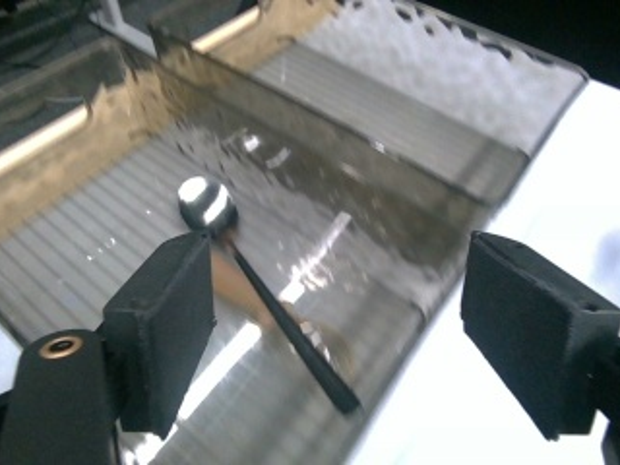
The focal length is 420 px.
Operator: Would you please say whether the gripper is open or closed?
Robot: The gripper is open, with a wide gap between its two black fingers.
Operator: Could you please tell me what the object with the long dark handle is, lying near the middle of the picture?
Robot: A spoon or ladle
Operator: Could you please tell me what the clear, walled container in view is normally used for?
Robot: Holding or storing items
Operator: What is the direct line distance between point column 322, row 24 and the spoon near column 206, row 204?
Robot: Just about 22.2 cm.
